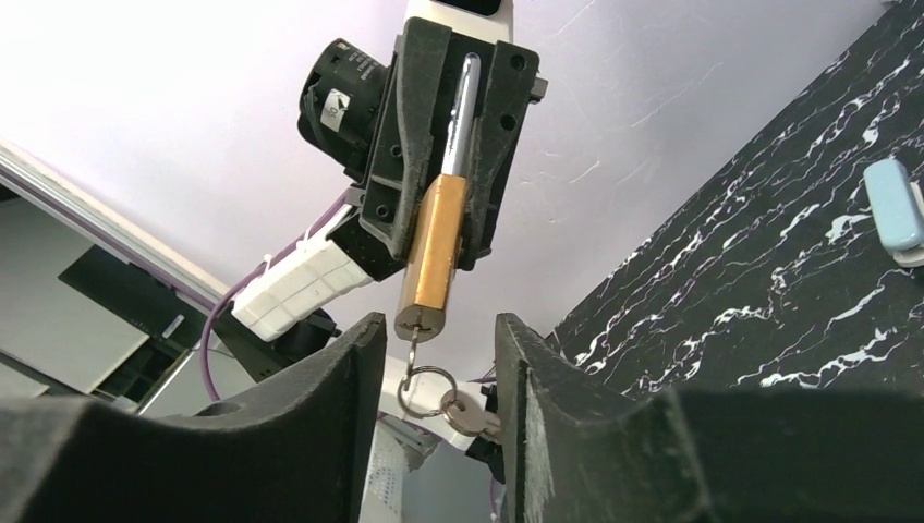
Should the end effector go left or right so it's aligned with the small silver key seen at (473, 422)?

Right

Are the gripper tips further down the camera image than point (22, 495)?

No

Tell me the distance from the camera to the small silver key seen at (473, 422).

51.7 centimeters

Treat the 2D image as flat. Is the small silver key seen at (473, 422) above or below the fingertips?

Below

